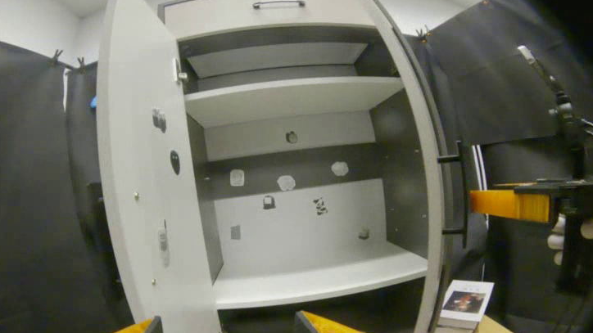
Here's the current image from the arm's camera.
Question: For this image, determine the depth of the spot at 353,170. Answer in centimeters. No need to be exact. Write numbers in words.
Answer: Seventy-eight centimetres

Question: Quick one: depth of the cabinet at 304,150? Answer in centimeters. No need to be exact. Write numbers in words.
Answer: Seventy-six centimetres

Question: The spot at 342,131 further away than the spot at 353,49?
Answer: Yes

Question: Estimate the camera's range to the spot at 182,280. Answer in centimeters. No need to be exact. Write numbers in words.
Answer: Twenty-eight centimetres

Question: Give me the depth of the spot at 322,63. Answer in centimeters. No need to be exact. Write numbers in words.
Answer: Seventy-seven centimetres

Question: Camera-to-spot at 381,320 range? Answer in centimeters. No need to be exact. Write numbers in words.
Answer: Fifty-nine centimetres

